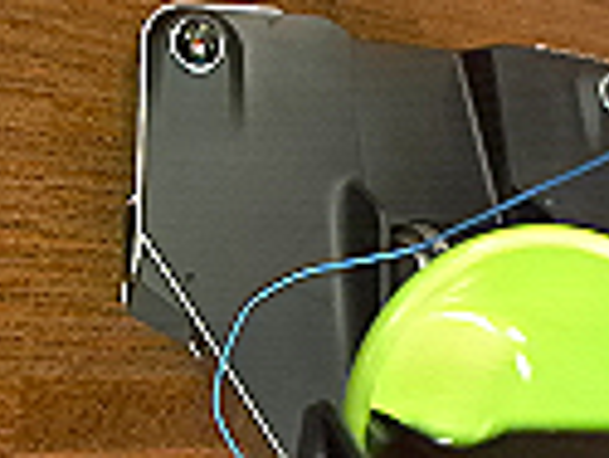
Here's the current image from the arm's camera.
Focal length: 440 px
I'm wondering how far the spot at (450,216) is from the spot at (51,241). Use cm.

My estimate is 52.5cm.

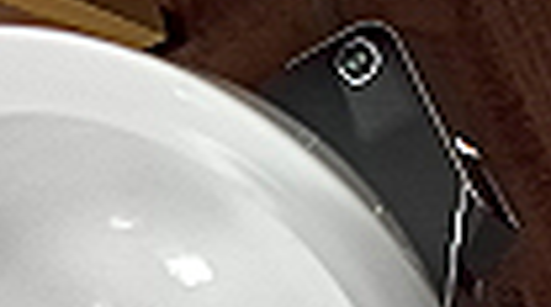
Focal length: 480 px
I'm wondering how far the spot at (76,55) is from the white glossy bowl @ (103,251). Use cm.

My estimate is 7.4cm.

